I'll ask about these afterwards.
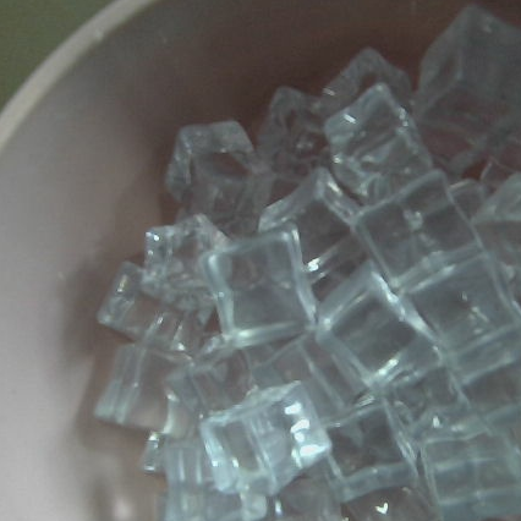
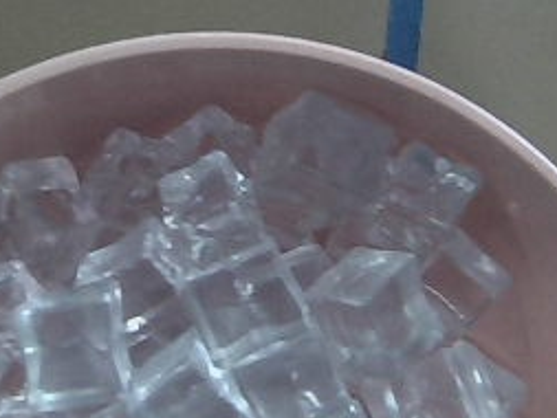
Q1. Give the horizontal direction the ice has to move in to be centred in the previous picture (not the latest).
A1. left

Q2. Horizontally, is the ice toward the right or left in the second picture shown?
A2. left

